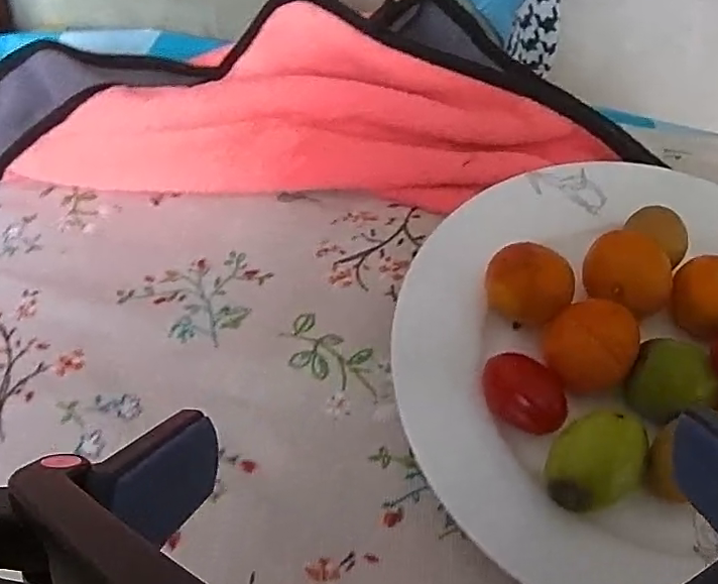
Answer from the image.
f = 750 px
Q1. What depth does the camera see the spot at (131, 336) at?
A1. 26.5 centimeters.

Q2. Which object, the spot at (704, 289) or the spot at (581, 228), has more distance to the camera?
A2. The spot at (581, 228).

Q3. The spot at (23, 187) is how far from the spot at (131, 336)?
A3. 10.6 centimeters.

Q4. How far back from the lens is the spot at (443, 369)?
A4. 24.5 centimeters.

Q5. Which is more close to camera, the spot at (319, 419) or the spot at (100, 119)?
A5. The spot at (319, 419).

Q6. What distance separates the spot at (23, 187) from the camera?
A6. 31.5 centimeters.

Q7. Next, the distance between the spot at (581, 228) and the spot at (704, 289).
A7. 5.9 centimeters.

